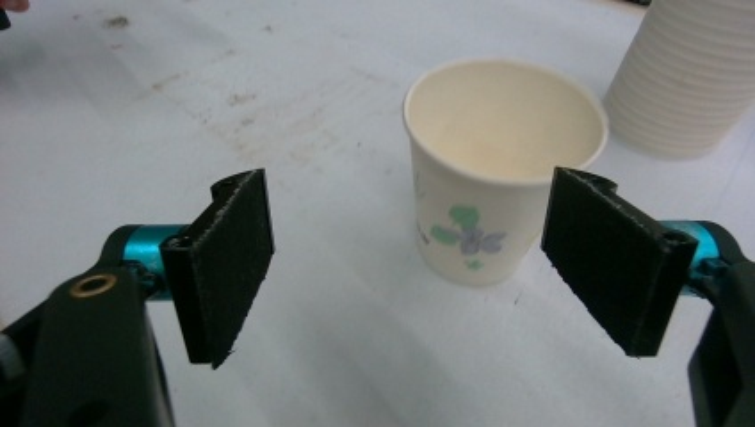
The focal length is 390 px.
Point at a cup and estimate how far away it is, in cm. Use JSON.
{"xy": [504, 121], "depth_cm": 17.3}
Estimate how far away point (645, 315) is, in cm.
7.2
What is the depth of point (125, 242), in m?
0.081
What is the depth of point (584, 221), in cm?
9.0
